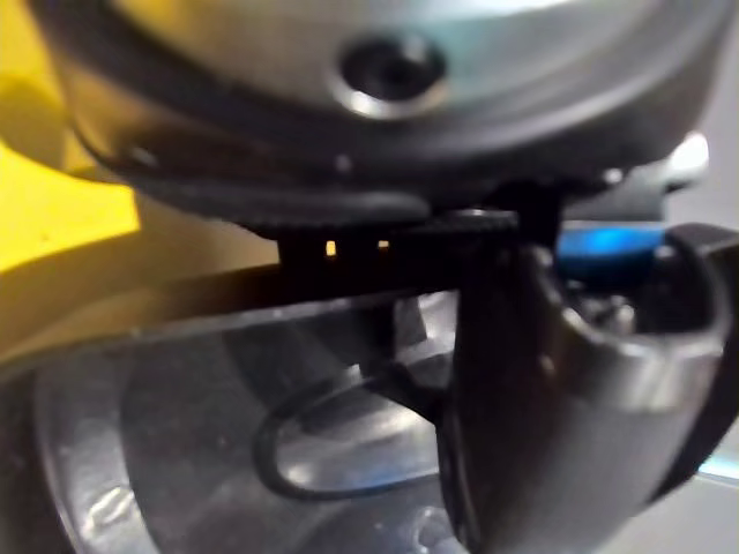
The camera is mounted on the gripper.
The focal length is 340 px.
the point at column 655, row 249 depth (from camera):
0.05 metres.
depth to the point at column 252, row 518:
0.14 metres.
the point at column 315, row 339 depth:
0.12 metres.
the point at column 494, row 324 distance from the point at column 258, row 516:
0.14 metres.
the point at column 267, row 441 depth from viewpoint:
0.14 metres.
